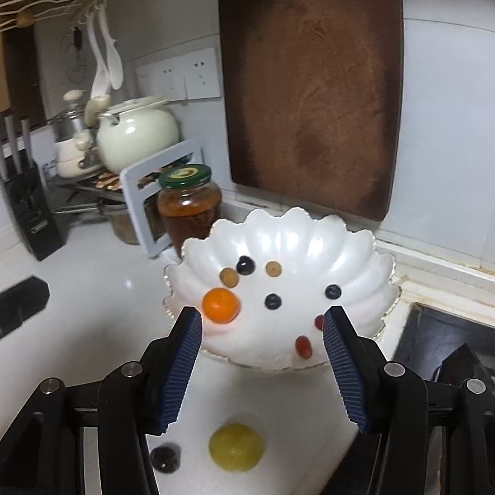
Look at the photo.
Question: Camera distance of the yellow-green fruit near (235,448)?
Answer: 191 mm.

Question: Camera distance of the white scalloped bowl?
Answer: 448 mm.

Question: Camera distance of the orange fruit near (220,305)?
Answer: 336 mm.

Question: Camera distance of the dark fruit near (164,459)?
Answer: 193 mm.

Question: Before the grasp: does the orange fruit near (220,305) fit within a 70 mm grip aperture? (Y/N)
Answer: Y.

